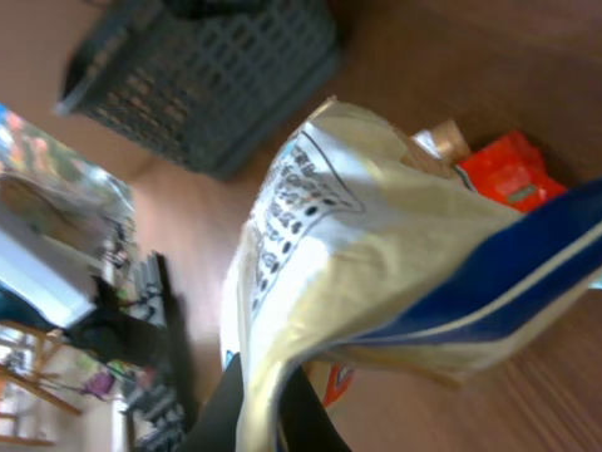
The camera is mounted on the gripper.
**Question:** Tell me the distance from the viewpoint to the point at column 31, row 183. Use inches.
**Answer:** 96.8

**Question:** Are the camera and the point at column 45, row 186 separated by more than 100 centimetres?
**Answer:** yes

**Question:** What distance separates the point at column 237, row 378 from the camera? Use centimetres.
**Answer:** 7.7

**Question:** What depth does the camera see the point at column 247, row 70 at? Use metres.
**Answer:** 0.622

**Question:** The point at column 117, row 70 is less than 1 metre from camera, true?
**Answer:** yes

